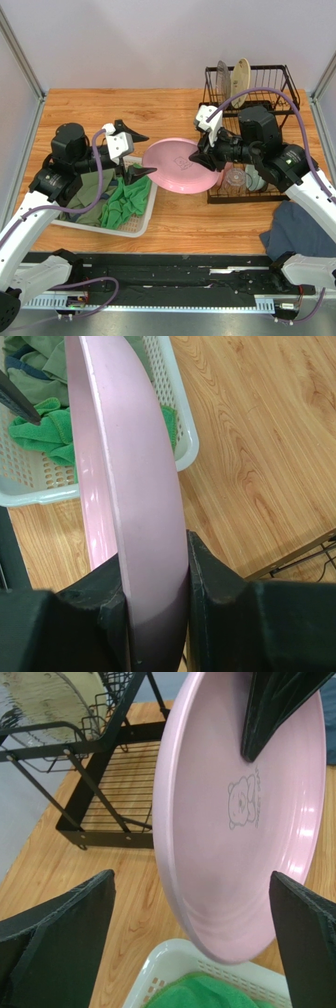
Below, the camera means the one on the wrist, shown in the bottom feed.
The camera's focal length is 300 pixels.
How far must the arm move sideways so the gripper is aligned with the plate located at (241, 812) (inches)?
1.2 in to the right
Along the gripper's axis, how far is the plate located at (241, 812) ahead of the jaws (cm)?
6.3 cm
